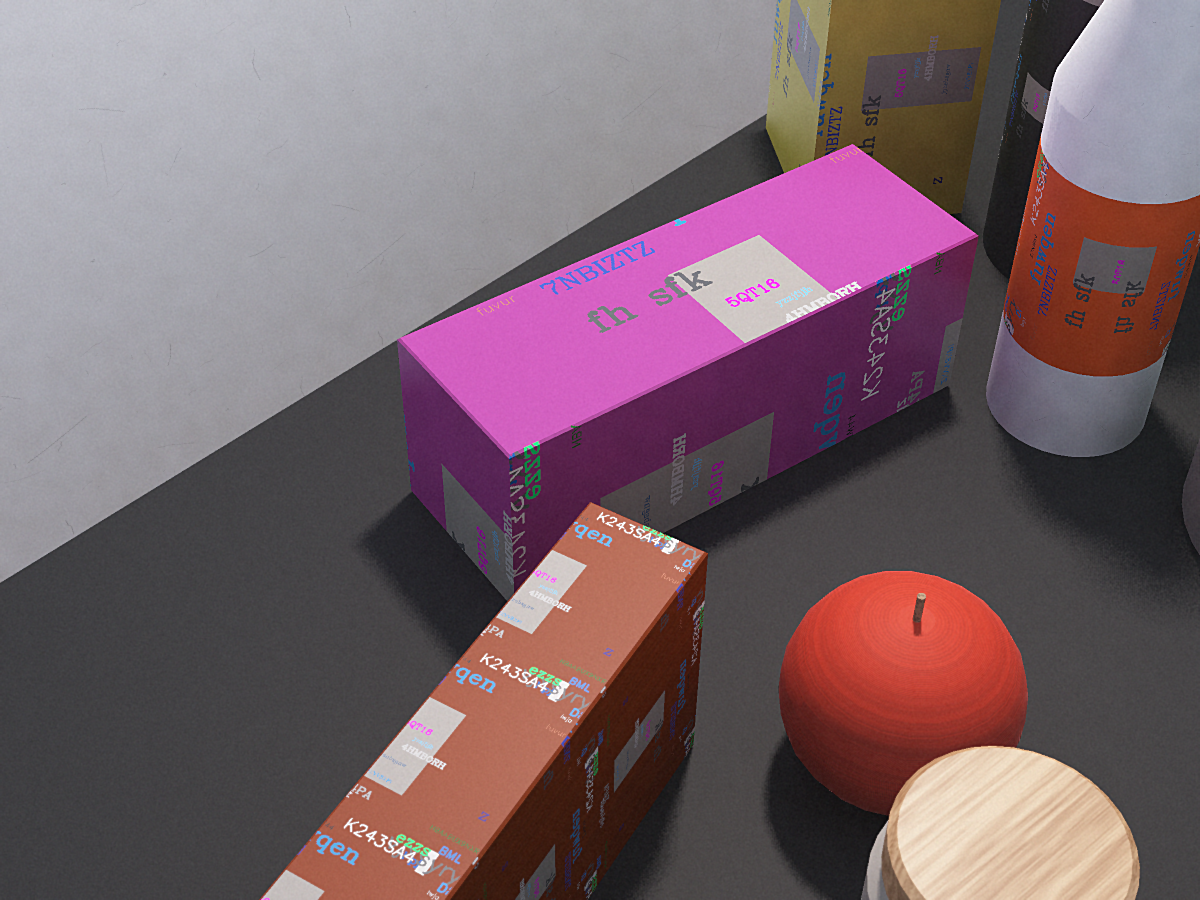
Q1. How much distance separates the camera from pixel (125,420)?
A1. Its depth is about 113.5 cm.

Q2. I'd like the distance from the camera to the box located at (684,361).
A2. 58.3 cm from the camera.

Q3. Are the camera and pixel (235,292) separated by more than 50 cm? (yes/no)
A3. yes

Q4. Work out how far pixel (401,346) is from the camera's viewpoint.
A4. About 59.0 cm from the camera.

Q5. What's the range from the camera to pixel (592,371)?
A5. 57.9 cm, roughly.

